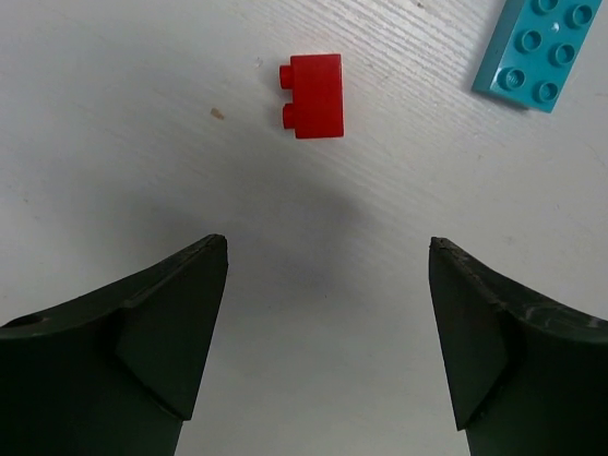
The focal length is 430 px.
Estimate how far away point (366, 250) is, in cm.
21.8
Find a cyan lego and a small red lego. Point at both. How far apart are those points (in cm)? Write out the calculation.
Cyan lego: pixel (546, 23), depth ~ 17.5 cm
Small red lego: pixel (314, 97), depth ~ 16.5 cm
Offset across the image ~ 10.0 cm
Depth offset = 17.5 - 16.5 = 1.0 cm
Total distance = sqrt(offset across the image**2 + depth offset**2) = sqrt(10.0**2 + 1.0**2) = 10.0 cm
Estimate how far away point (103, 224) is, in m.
0.203
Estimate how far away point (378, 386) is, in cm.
24.2
